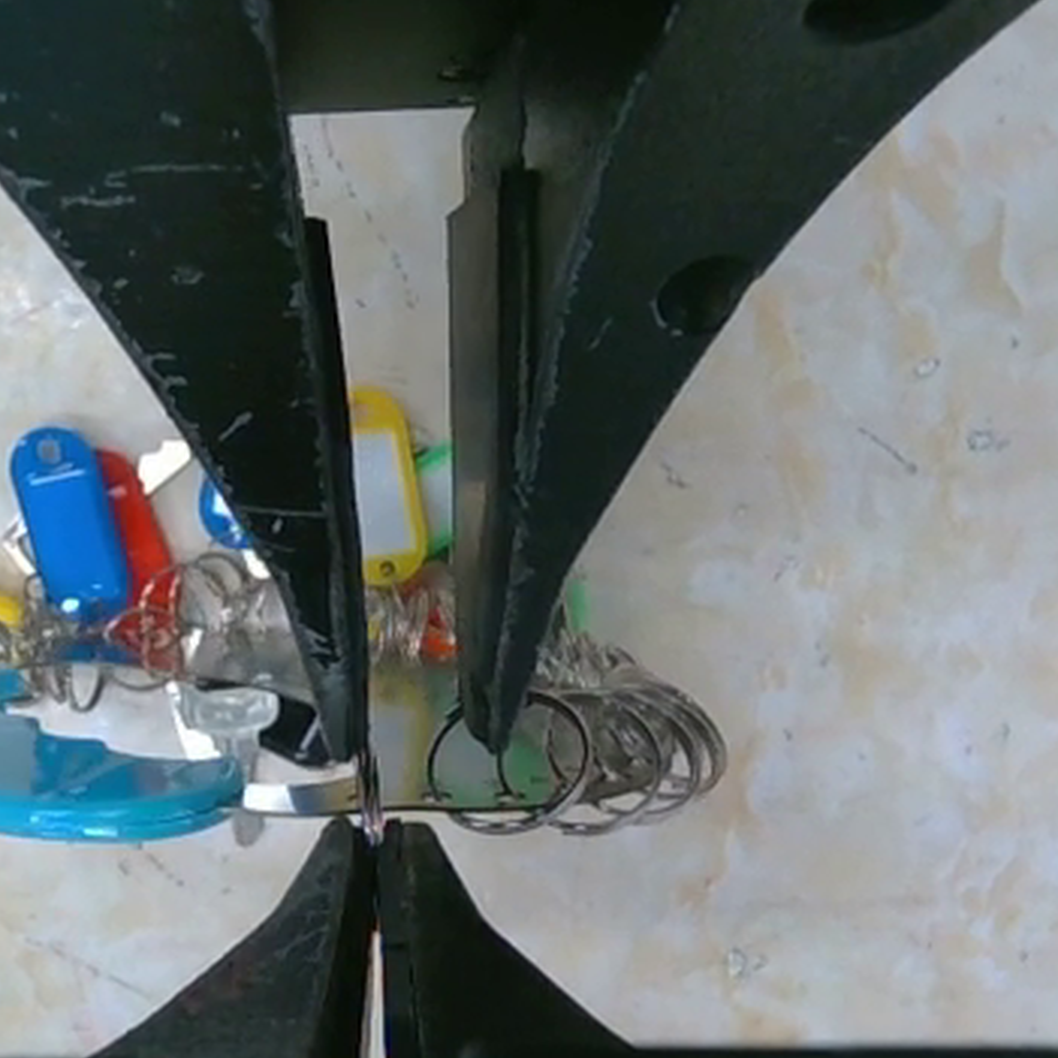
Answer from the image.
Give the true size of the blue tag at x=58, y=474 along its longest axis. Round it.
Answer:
~0.05 metres
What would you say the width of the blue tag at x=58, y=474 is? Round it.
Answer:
~0.02 metres
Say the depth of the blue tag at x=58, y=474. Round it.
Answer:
~0.28 metres
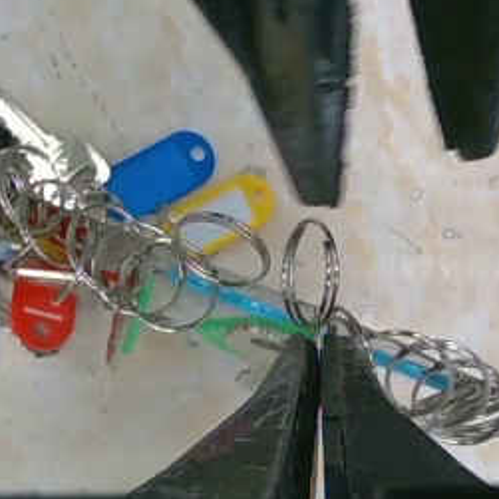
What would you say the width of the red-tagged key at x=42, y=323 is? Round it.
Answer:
~0.02 metres
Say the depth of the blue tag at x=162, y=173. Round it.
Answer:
~0.29 metres
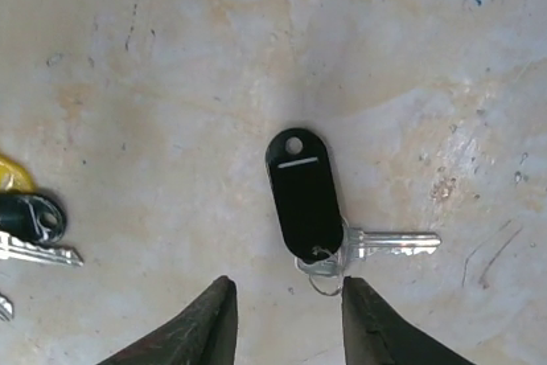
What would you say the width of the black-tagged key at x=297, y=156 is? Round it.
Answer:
~0.02 metres
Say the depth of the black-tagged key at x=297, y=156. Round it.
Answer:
~0.18 metres
